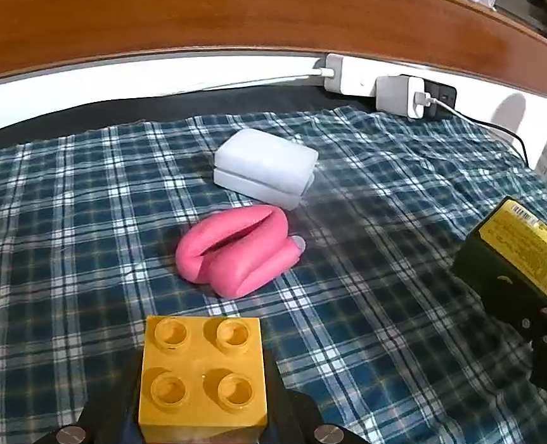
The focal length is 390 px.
### Figure out whether the spot at (492, 55) or the spot at (468, 183) is nearer the camera. Tell me briefly.
The spot at (468, 183) is closer.

### Is the spot at (418, 71) further away from the camera than the spot at (26, 74)?
yes

### Pick the farther one: the spot at (120, 222) or the spot at (253, 441). Tell me briefly.
the spot at (120, 222)

### How far away does the spot at (379, 248) sit from the point where this was shot, in cm? Tell me briefly.
24.1cm, roughly.

